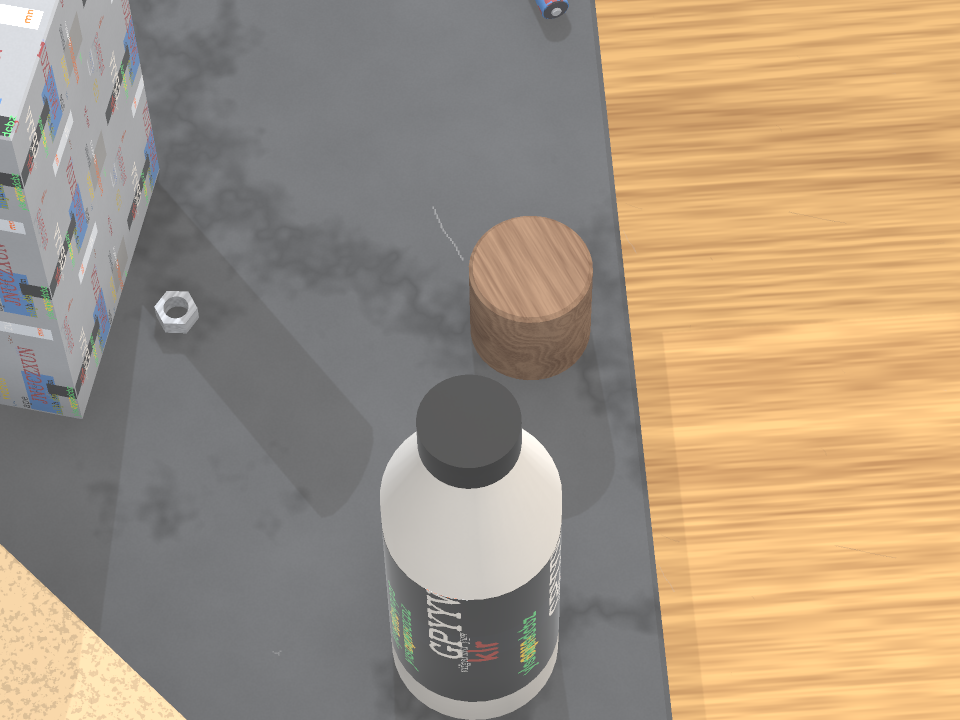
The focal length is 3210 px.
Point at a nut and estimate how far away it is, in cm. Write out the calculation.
Position in the image: (172, 302)
Endpoints: (156, 312), (197, 312)
Size in pixels = 197 − 156 = 41 px
Actual size ≈ 1.4 cm
Depth = focal length × actual size ÷ size in pixels = 3210 × 1.4 ÷ 41 = 109.6 cm
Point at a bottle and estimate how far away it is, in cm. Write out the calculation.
Position in the image: (472, 553)
Endpoints: (383, 547), (560, 547)
Size in pixels = 560 − 383 = 177 px
Actual size ≈ 5.3 cm
Depth = focal length × actual size ÷ size in pixels = 3210 × 5.3 ÷ 177 = 96.1 cm
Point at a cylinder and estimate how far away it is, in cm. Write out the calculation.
Position in the image: (530, 297)
Endpoints: (531, 216), (531, 379)
Size in pixels = 379 − 216 = 163 px
Actual size ≈ 5.6 cm
Depth = focal length × actual size ÷ size in pixels = 3210 × 5.6 ÷ 163 = 110.3 cm
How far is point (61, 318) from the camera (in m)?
1.029
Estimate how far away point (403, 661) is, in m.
1.019
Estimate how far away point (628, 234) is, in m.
2.057
